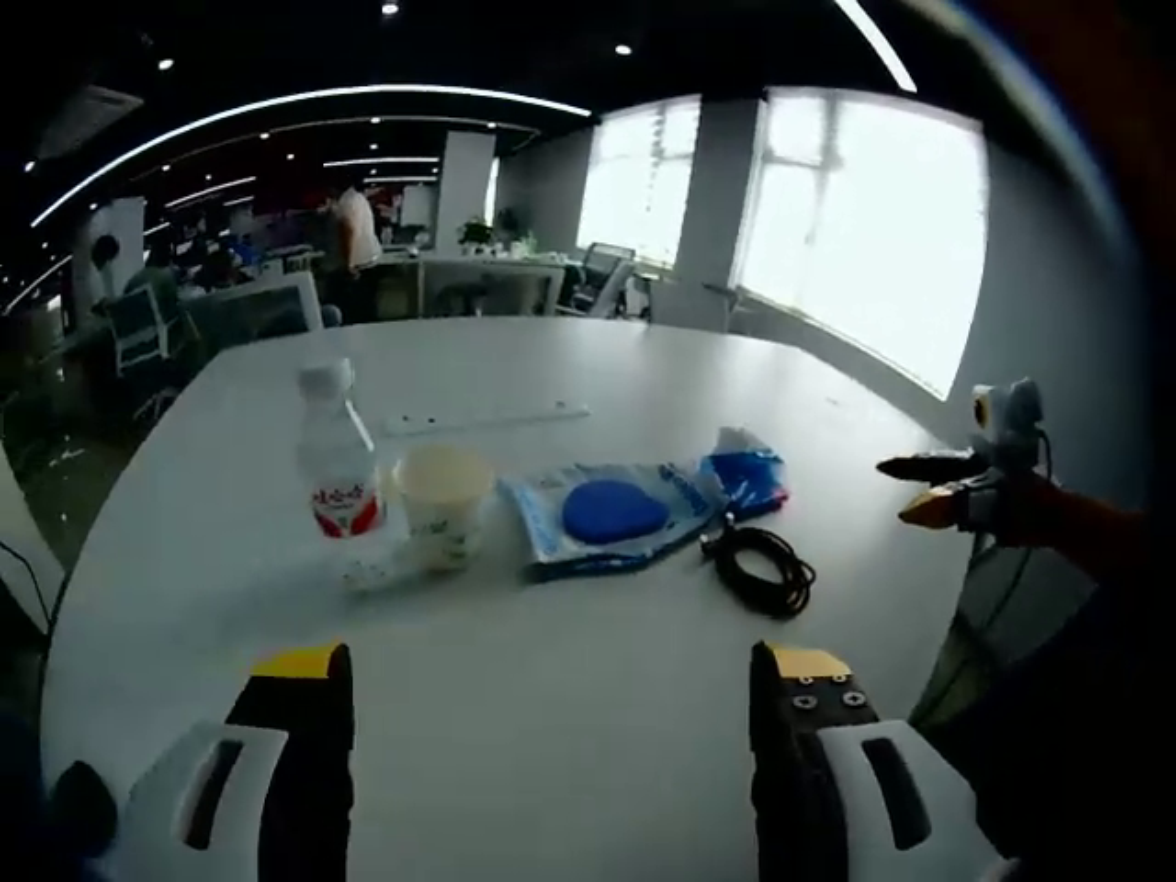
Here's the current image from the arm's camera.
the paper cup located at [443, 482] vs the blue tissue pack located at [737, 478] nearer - the paper cup
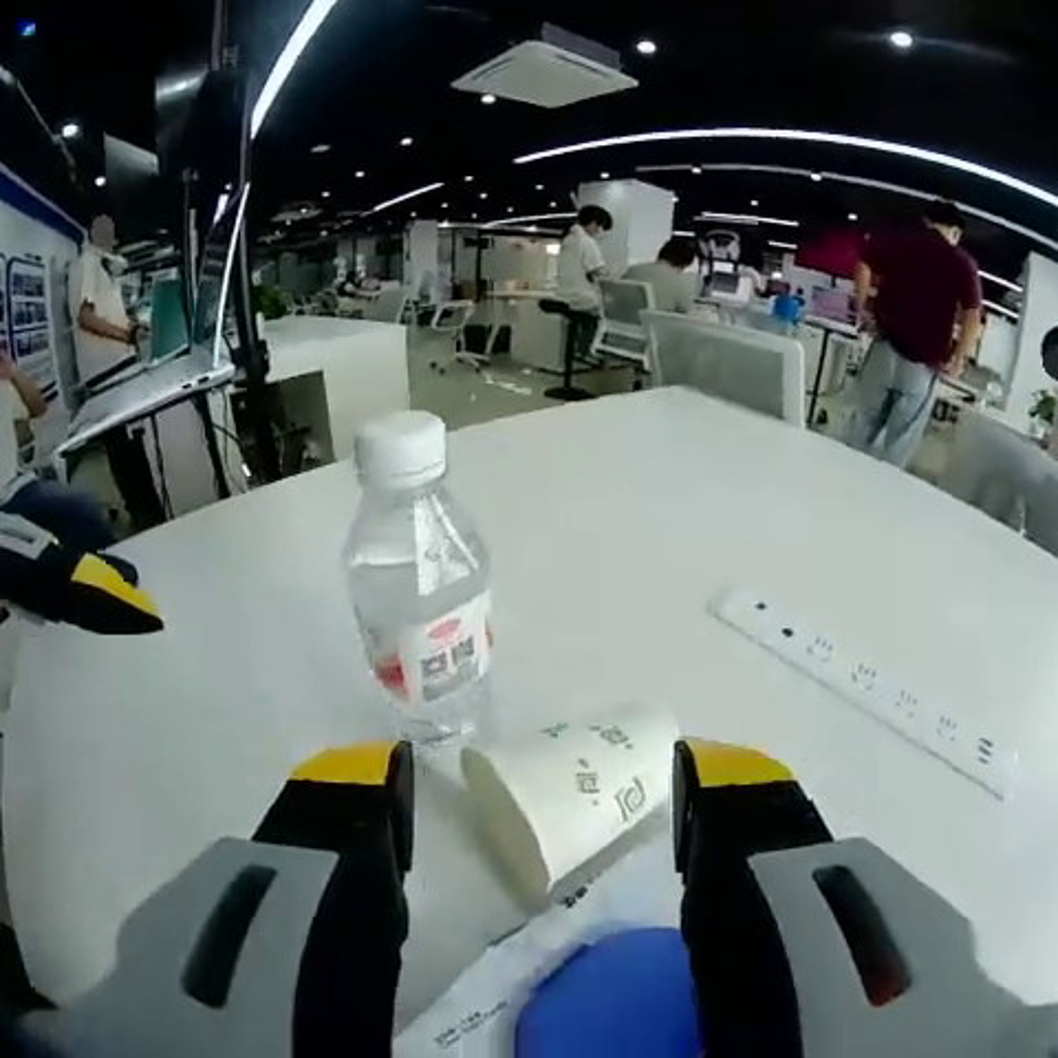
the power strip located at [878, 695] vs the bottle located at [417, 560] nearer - the bottle
